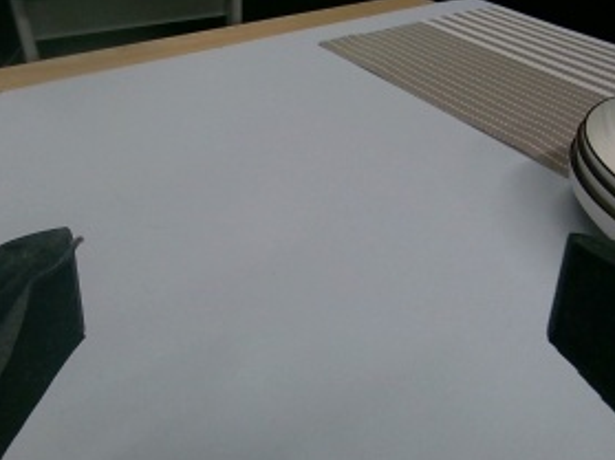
> The spot at 602,311 is how far from the camera?
about 0.080 m
> The spot at 261,3 is how far from the camera?
about 1.731 m
> The spot at 42,47 is how far from the camera?
about 1.476 m
> The spot at 93,346 is how far from the camera?
about 0.198 m
